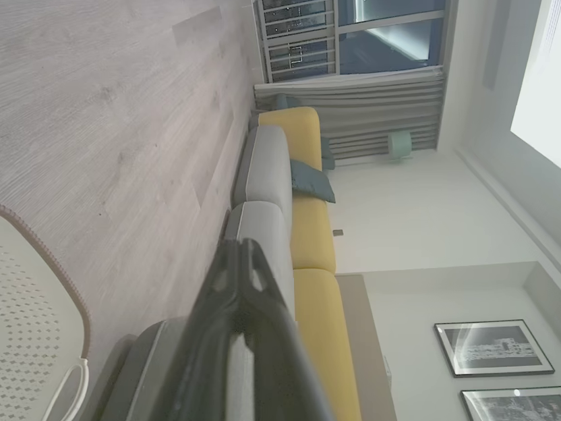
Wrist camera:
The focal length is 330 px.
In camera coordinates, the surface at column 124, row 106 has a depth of 93.9cm.
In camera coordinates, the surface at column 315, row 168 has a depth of 340.2cm.
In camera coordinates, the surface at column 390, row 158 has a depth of 446.8cm.
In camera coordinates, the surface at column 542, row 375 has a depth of 244.5cm.
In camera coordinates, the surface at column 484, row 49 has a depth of 381.4cm.
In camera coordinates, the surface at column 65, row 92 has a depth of 68.8cm.
